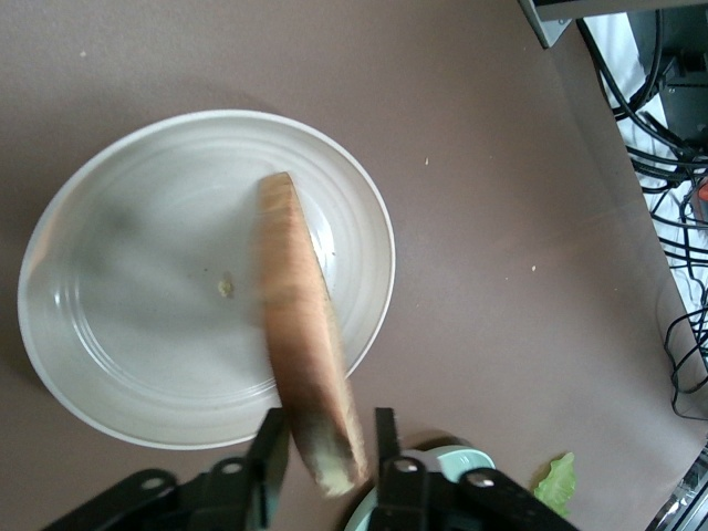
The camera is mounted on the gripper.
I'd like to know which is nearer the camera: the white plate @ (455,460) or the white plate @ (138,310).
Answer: In this photo, of the white plate @ (455,460) and the white plate @ (138,310), the one closer to the camera is the white plate @ (138,310).
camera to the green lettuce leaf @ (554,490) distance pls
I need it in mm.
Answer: In camera coordinates, the green lettuce leaf @ (554,490) has a depth of 642 millimeters.
